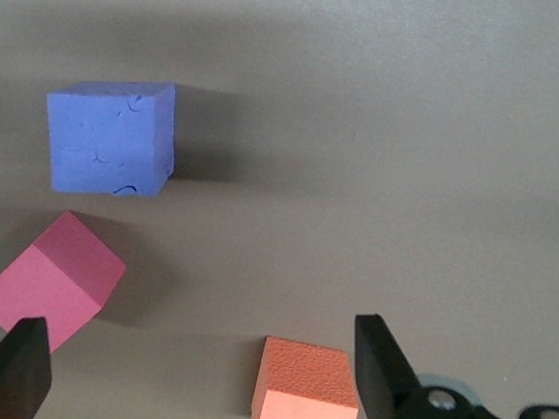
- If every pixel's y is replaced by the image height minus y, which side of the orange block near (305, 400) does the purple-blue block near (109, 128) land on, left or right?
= left
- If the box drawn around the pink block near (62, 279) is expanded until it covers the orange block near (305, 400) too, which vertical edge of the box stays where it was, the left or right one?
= left
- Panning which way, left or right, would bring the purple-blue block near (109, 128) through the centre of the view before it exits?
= left
